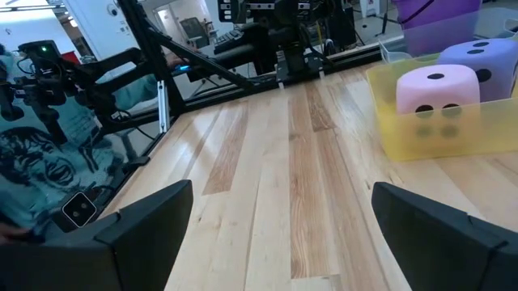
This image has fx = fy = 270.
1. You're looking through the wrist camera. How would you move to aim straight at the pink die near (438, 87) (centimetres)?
18.3 to the right, 1.5 up
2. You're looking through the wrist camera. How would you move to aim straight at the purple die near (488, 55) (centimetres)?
26.1 to the right, 4.7 up
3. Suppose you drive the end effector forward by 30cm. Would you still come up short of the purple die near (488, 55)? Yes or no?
no
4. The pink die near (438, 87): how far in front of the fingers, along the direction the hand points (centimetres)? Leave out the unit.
19.3
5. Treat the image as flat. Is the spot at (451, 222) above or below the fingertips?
below
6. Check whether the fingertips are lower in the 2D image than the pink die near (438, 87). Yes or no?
yes
